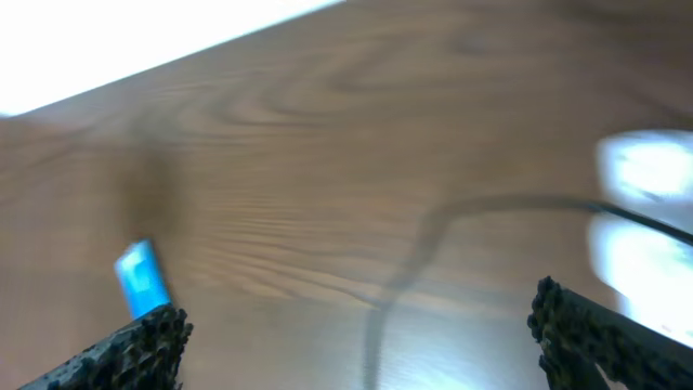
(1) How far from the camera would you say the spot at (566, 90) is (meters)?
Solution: 0.29 meters
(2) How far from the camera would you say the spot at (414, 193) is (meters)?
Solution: 0.35 meters
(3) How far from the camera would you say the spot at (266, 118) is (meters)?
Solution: 0.45 meters
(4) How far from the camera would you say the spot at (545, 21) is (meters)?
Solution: 0.31 meters
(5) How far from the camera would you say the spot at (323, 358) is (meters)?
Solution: 0.38 meters
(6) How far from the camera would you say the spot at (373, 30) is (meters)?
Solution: 0.39 meters
